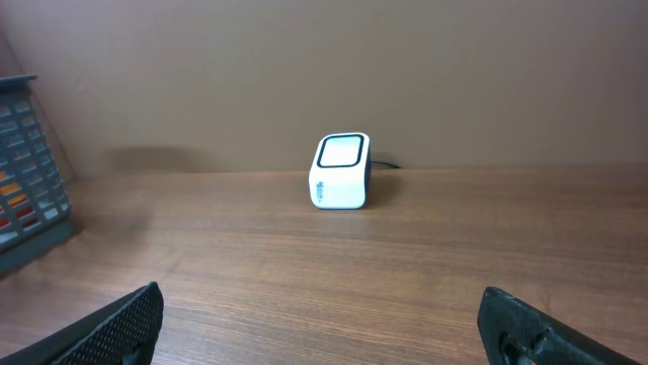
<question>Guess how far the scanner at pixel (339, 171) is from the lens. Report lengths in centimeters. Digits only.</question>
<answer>50.5</answer>
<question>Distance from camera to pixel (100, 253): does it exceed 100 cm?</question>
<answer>no</answer>
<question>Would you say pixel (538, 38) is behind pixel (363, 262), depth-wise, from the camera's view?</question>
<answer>yes</answer>
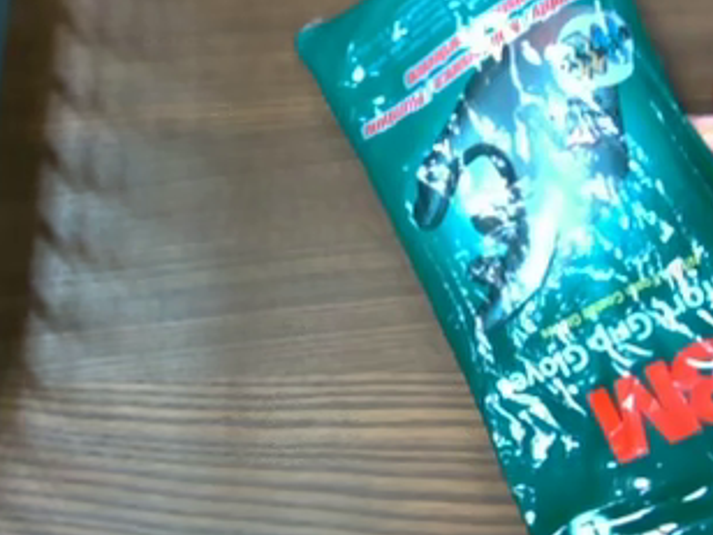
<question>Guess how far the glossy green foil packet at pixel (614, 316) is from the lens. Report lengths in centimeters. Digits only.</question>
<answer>28.4</answer>
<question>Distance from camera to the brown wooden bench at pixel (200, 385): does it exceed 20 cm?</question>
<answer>yes</answer>
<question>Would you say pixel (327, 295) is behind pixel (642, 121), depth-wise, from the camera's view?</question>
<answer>yes</answer>
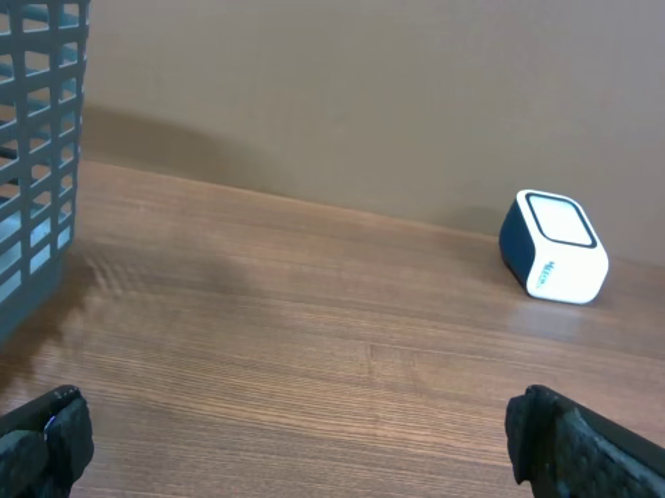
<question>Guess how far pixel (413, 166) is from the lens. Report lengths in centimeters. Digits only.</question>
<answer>61.3</answer>
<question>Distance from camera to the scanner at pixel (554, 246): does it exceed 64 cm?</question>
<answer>no</answer>
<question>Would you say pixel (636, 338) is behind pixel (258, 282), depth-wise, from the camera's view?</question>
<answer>yes</answer>
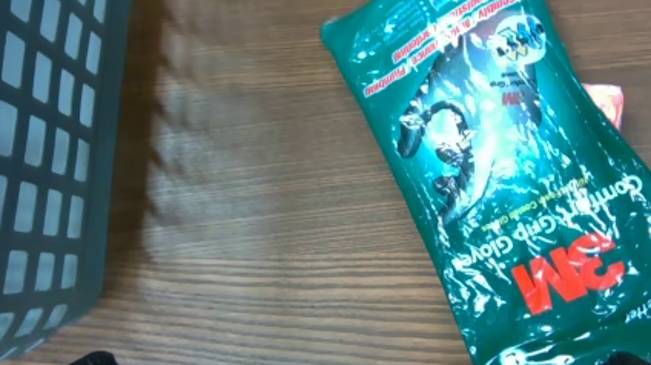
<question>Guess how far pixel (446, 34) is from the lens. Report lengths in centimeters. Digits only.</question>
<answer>30.7</answer>
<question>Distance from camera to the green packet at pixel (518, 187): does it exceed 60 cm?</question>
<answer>no</answer>
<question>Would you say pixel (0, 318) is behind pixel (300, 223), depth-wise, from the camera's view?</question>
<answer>no</answer>
